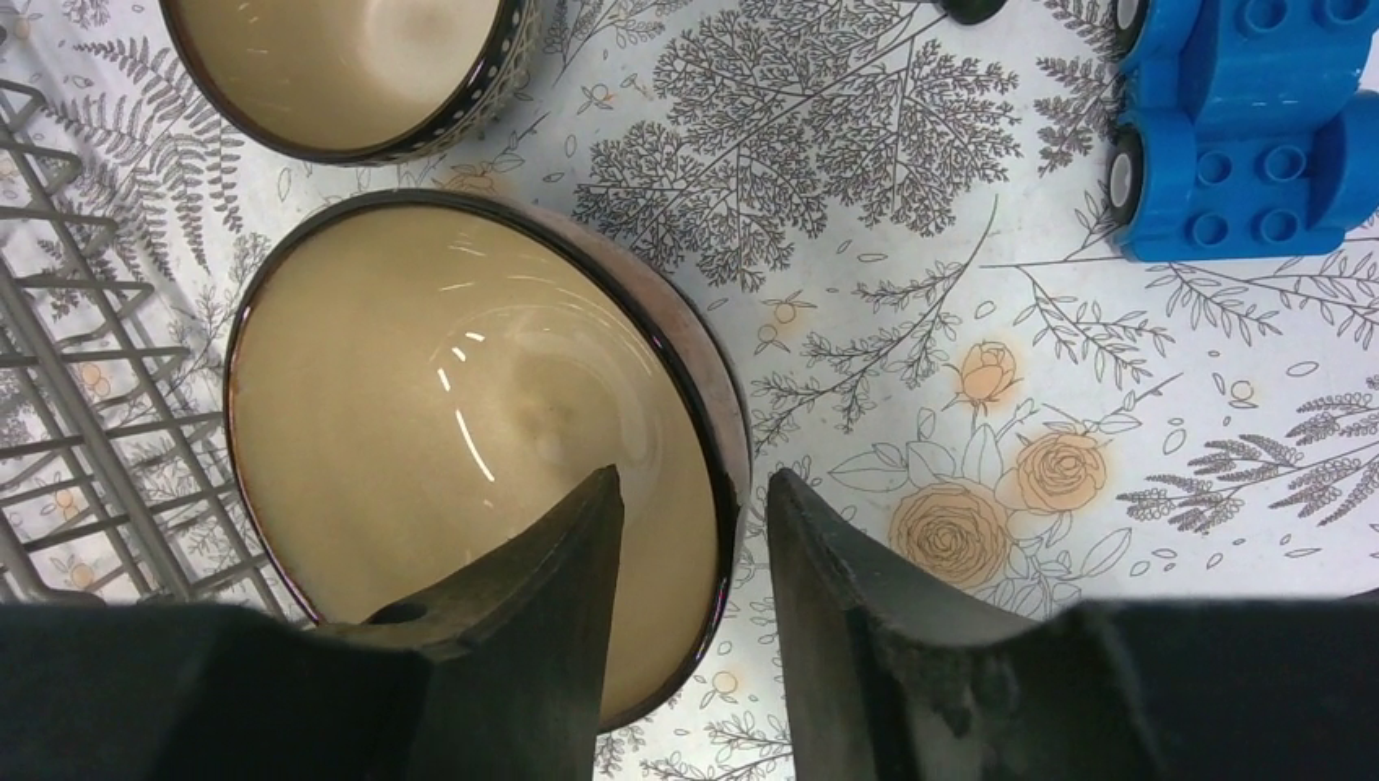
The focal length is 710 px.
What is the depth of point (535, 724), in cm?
7.5
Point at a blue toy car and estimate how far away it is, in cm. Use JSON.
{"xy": [1243, 179], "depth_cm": 18.6}
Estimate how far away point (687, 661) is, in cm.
15.0
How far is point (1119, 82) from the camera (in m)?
0.205
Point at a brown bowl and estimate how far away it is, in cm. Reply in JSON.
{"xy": [472, 358], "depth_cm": 18.7}
